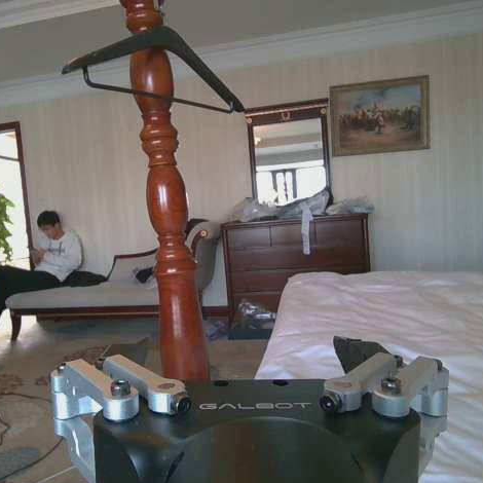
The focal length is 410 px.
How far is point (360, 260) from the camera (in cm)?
319.6
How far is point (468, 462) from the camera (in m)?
0.449
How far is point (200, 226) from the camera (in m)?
3.191
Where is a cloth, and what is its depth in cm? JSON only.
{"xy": [62, 257], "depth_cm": 397.6}
